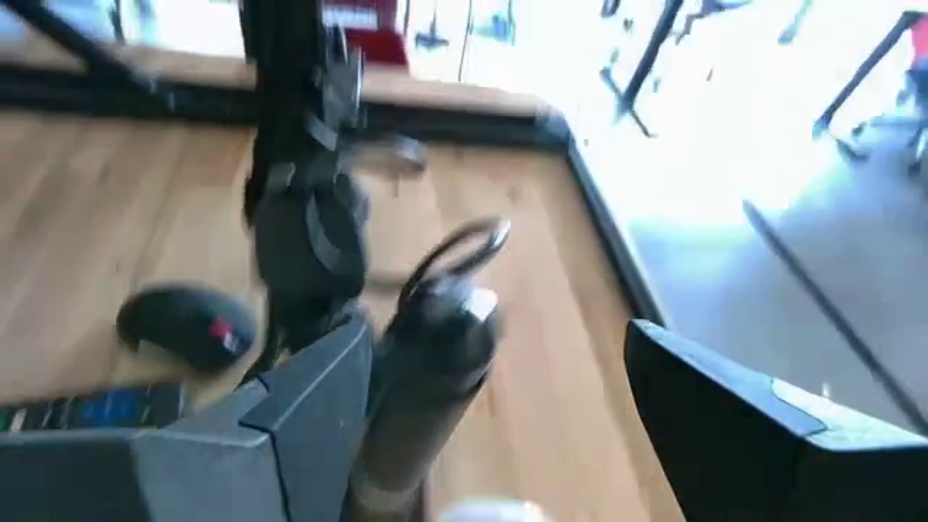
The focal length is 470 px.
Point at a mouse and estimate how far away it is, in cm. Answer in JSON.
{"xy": [184, 318], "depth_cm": 36.3}
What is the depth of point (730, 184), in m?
2.354
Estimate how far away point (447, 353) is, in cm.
21.4
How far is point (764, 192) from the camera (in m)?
2.367
